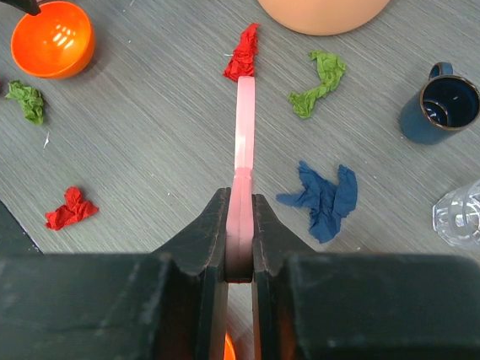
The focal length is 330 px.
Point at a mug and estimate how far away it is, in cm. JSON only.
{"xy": [446, 104], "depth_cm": 39.3}
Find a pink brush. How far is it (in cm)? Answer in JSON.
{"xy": [239, 250], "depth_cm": 10.4}
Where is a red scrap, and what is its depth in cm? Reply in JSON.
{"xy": [240, 65], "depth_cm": 44.9}
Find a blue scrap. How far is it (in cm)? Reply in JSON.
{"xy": [331, 201], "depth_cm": 40.3}
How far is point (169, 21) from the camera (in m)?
0.492
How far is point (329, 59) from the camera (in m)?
0.437
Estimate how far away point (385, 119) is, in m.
0.430
